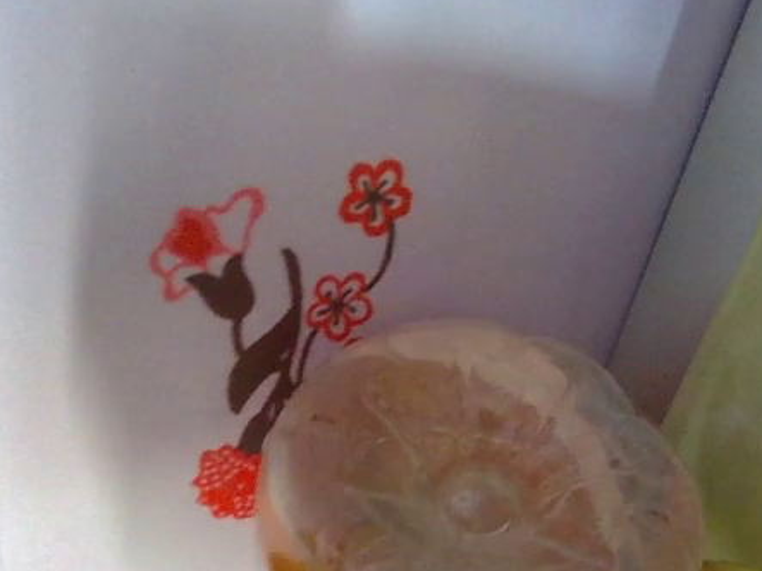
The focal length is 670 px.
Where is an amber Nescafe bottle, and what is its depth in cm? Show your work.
Location: (480, 528)
Endpoints: (262, 536), (700, 536)
Apparent size = 700 − 262 = 438 px
Actual size ≈ 5.1 cm
Distance = focal length × actual size ÷ apparent size = 670 × 5.1 ÷ 438 = 7.8 cm
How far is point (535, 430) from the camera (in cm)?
8.5
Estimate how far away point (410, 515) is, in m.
0.075
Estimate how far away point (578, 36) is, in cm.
10.3
